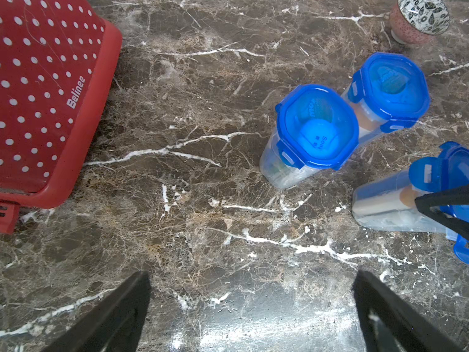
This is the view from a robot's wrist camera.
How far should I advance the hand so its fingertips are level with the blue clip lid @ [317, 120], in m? 0.141 m
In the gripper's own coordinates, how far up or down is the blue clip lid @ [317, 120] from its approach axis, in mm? 33 mm up
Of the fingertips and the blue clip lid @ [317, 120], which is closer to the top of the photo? the blue clip lid @ [317, 120]
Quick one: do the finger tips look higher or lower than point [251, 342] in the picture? higher
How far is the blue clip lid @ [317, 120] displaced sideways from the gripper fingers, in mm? 65 mm right
